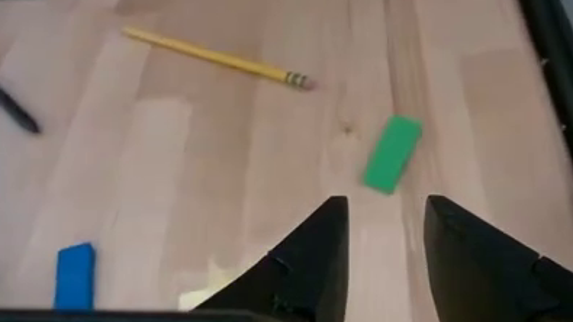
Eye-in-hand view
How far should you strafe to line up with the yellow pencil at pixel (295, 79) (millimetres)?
left by 38 millimetres

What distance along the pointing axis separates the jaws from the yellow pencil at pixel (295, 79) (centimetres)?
approx. 23.1 centimetres

